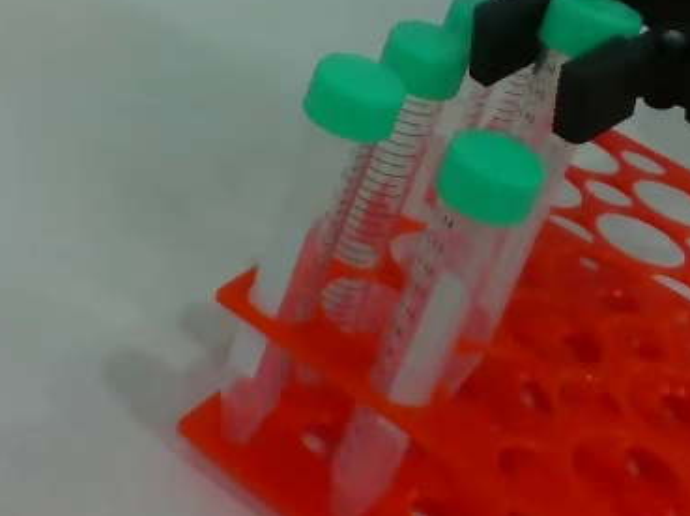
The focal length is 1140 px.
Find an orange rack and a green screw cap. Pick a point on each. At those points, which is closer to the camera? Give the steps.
Orange rack: at (647, 475), depth ~ 29.0 cm
Green screw cap: at (490, 176), depth ~ 23.4 cm
Comparison: 23.4 < 29.0
Closer: green screw cap
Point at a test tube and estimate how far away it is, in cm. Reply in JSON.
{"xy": [352, 96], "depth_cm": 24.8}
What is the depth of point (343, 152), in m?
0.258
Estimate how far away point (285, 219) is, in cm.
27.4
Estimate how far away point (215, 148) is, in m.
0.439
